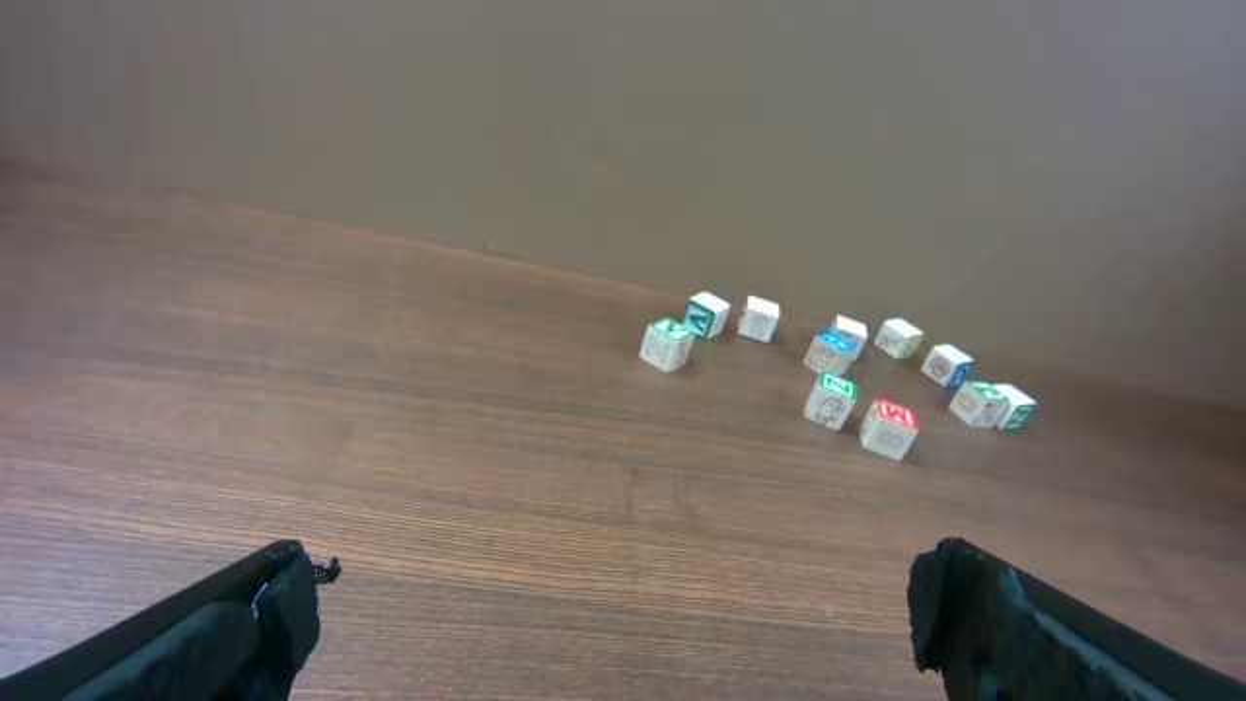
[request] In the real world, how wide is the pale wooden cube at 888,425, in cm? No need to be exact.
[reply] 4 centimeters.
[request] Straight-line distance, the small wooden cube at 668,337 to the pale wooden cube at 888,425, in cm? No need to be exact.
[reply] 18 centimeters.
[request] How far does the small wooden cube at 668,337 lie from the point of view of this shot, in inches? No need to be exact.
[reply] 20 inches.
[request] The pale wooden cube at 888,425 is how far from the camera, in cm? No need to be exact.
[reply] 47 centimeters.
